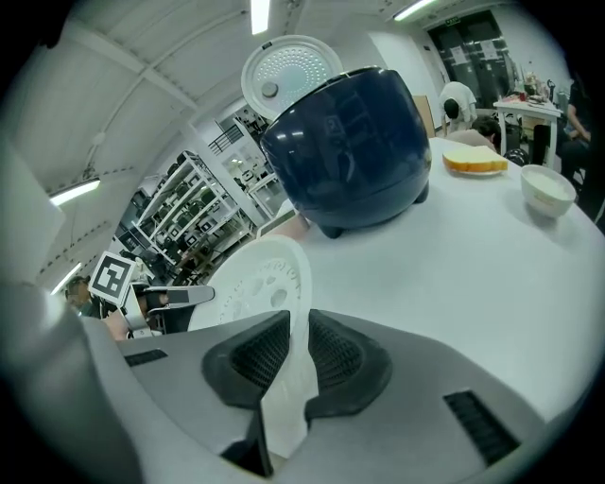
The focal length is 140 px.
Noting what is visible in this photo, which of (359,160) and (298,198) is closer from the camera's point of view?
(359,160)

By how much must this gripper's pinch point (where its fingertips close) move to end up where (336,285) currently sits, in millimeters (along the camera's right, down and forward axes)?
(59, 13, 94)

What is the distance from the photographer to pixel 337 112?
11.7 centimetres

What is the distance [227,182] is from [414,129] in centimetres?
310.8

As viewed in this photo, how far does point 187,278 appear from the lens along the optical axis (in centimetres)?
239.7

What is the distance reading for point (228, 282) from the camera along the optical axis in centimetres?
19.5

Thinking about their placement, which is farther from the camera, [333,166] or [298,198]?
[298,198]

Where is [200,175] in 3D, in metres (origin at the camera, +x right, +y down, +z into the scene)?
(-1.699, -1.097, 2.032)

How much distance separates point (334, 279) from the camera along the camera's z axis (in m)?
0.209

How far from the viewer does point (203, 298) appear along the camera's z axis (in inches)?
7.25

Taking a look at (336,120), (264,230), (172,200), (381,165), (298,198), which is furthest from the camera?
(172,200)

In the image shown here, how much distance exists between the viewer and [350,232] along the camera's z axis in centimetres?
26.3

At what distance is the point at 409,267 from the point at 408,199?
9.4 centimetres

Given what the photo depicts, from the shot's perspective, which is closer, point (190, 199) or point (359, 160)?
point (359, 160)

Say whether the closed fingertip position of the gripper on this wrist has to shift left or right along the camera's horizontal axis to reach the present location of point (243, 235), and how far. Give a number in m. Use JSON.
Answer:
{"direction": "left", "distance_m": 1.098}

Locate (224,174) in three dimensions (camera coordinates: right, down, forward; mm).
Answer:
(-1511, -1297, 2508)

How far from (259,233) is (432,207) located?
0.385 meters

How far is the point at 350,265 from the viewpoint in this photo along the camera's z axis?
0.212 m

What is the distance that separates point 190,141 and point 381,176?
11.297 feet

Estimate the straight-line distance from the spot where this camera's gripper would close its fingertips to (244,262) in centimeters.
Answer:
11.4

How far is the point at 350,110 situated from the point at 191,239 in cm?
345.1

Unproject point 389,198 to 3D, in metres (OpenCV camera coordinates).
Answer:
(0.118, -0.055, 0.167)

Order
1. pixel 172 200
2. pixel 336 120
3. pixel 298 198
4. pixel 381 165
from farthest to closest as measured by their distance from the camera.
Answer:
pixel 172 200 → pixel 298 198 → pixel 381 165 → pixel 336 120

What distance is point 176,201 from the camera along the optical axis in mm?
2279

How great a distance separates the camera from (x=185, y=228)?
7.960 ft

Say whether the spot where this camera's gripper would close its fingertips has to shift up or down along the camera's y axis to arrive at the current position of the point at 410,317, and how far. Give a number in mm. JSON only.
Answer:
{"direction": "down", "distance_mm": 28}

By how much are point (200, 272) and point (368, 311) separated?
323.1 cm
